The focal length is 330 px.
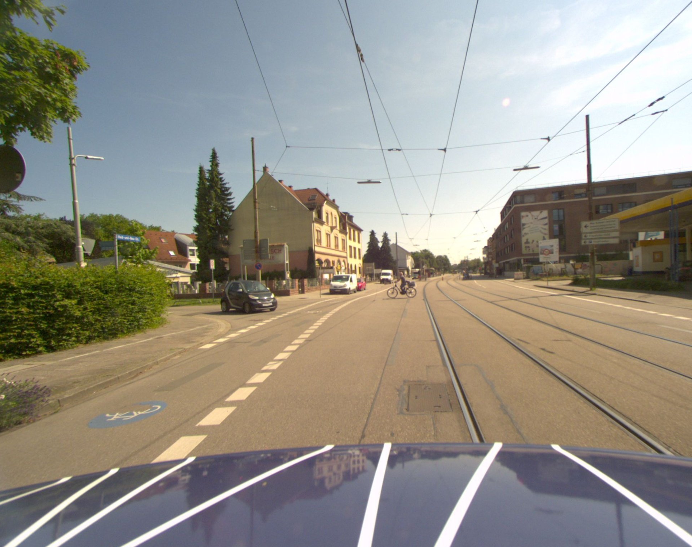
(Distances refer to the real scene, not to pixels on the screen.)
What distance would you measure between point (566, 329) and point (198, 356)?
30.2 ft

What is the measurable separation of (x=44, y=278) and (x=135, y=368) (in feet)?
11.6

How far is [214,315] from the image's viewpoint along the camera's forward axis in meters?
16.6

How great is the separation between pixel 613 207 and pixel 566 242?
32.5 ft

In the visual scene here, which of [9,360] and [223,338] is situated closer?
[9,360]

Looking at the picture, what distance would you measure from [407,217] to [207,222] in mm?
31325

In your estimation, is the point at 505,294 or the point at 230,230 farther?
the point at 230,230

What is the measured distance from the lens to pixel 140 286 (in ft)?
35.8

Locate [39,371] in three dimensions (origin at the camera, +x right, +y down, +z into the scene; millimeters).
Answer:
(-5875, 1925, 7190)

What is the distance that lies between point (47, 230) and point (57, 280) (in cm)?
6909

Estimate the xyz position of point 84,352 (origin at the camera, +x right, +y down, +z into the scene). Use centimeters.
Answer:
(-627, 194, 888)

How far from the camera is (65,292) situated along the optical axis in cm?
860

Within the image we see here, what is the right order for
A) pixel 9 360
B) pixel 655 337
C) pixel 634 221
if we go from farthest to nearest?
pixel 634 221
pixel 9 360
pixel 655 337

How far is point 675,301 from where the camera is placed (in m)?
12.4

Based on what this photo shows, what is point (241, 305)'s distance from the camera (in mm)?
16002

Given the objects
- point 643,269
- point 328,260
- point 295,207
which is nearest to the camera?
point 643,269

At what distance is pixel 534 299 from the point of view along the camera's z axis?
16.7 metres

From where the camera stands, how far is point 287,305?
20.9 metres

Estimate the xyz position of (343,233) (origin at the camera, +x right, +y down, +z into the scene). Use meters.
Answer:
(-0.01, -6.92, 57.00)

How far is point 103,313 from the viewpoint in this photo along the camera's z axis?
9610 mm

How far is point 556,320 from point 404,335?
504 centimetres

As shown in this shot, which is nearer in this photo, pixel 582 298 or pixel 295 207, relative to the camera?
pixel 582 298

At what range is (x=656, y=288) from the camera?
51.5 ft
